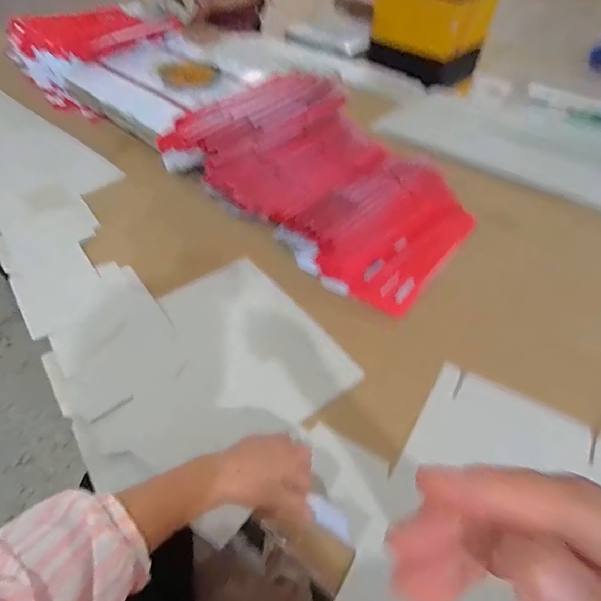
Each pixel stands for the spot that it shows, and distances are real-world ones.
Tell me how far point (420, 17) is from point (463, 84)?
0.474 m

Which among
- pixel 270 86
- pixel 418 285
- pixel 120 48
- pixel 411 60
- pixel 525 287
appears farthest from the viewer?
pixel 411 60

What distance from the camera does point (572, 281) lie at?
1.934 feet

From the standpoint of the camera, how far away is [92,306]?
0.668 metres

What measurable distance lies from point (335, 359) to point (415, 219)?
0.334 m

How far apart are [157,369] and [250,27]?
177.7 centimetres

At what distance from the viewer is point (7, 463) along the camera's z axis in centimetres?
120.4

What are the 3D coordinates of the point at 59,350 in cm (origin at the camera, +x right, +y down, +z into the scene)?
(-36.6, 7.6, 63.4)

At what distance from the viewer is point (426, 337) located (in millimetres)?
659

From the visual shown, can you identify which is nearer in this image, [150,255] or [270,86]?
[150,255]

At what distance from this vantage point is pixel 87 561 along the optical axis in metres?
0.330

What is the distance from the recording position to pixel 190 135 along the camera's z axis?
0.855 m

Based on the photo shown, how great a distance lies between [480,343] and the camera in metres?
0.617

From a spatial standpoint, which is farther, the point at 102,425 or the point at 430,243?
the point at 430,243

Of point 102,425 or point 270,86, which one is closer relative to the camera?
point 102,425

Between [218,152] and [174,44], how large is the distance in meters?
0.741

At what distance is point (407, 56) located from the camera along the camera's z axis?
6.258ft

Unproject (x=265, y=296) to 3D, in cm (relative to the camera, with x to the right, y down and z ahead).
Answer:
(-5.8, -0.8, 70.1)

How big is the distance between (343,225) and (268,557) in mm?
630

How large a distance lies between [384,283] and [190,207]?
430 mm

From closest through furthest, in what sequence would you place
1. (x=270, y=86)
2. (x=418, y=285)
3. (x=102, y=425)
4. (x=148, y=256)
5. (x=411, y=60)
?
(x=102, y=425)
(x=418, y=285)
(x=148, y=256)
(x=270, y=86)
(x=411, y=60)

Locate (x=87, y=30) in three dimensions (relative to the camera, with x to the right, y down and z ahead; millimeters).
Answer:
(-686, -868, 1348)

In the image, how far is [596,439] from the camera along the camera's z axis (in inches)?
21.55
